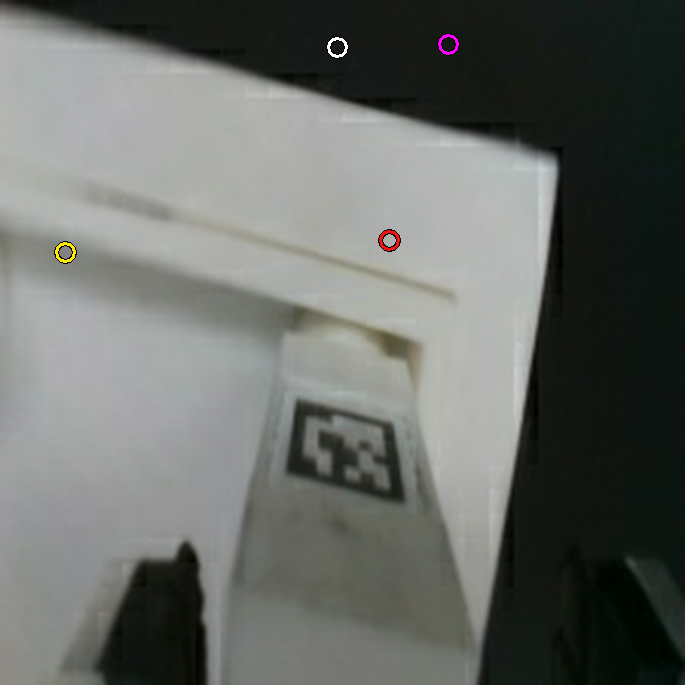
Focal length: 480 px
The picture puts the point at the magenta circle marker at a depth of 13.5cm.
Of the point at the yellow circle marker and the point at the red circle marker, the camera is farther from the point at the yellow circle marker.
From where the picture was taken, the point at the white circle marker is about 13.5cm away.
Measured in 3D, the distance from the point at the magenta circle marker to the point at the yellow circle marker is 11.4cm.
